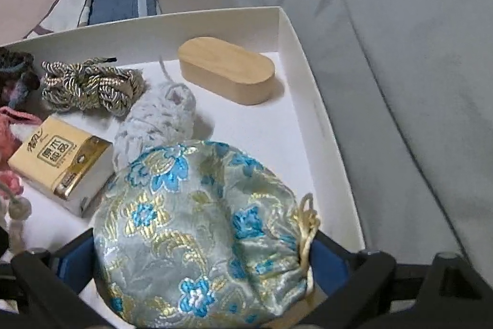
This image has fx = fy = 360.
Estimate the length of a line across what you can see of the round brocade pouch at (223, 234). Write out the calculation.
Real span ≈ 8.1 cm
Endpoints: (93, 234), (314, 234)
Span in pixels = 314 - 93 = 221 px
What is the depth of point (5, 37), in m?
0.41
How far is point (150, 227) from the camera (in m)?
0.12
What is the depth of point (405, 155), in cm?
17.7
